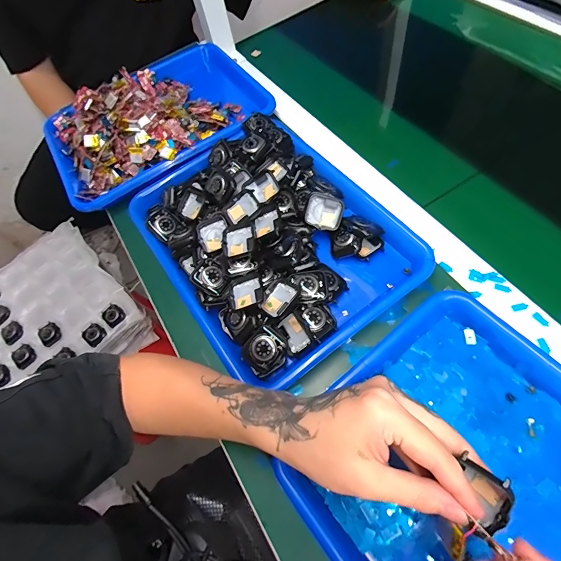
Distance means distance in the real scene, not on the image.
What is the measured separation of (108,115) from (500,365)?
0.602 m

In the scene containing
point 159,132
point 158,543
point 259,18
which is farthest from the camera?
point 259,18

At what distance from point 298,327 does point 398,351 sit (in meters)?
0.102

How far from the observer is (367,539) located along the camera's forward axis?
11.04 inches

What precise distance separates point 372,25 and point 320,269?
680mm

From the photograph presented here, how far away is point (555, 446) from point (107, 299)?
71.0 centimetres

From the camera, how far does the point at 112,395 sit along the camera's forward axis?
31.6 centimetres

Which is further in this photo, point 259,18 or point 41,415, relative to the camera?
point 259,18

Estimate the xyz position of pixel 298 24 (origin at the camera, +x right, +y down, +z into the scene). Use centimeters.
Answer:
(3.6, -50.4, 67.0)

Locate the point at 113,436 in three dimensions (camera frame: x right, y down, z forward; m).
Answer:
(-0.161, 0.150, 0.327)

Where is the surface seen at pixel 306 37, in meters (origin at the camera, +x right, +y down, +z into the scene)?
(0.053, -0.497, 0.694)

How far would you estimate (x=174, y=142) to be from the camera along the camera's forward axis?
0.490 meters

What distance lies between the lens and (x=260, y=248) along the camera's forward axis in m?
0.380

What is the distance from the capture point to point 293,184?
0.442 m

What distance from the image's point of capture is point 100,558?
0.268 meters

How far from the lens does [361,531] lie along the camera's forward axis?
11.13 inches

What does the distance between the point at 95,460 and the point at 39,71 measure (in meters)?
0.920

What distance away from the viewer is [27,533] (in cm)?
23.9

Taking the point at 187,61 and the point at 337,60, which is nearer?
the point at 187,61

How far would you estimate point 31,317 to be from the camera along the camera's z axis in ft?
2.244

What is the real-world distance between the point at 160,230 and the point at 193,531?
0.342m

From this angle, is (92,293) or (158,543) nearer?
(158,543)

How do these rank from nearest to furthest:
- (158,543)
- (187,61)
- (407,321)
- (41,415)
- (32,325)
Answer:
(41,415)
(407,321)
(158,543)
(187,61)
(32,325)
